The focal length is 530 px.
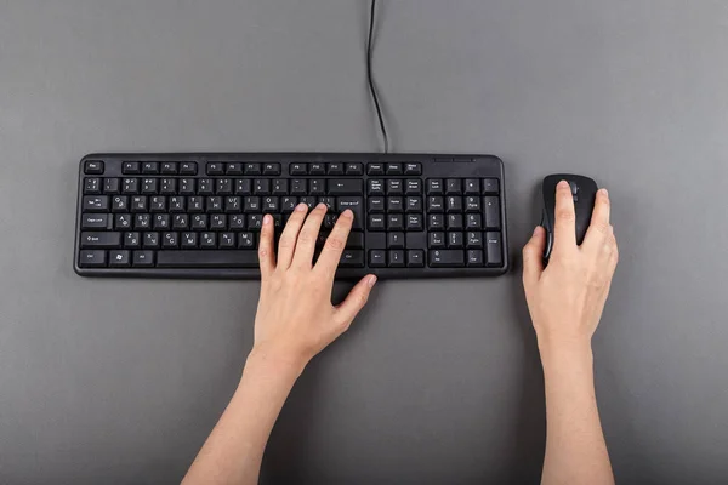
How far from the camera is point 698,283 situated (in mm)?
669

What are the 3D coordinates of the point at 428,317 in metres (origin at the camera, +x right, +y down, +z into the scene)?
(0.08, 0.09, 0.66)

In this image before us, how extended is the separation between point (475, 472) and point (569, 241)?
30 centimetres

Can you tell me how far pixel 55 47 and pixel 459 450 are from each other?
740 mm

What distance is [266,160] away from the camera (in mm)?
678

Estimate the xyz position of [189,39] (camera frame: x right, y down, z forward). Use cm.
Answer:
(-24, -28, 72)

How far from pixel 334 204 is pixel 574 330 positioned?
33 cm

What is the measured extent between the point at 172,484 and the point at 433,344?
35cm

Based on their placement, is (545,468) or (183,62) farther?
(183,62)

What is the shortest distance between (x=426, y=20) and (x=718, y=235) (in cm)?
48

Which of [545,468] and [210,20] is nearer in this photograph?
[545,468]

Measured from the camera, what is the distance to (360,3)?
0.73 metres

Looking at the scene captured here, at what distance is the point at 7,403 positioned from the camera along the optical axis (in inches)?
25.1

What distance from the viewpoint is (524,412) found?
0.64m

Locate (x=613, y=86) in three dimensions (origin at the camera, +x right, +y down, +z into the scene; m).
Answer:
(0.34, -0.21, 0.72)

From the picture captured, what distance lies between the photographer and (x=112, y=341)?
650 mm

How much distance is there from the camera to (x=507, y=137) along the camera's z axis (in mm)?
707

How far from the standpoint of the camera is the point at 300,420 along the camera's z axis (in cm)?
64

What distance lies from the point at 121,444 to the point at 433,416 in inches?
14.8

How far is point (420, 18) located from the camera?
729 millimetres
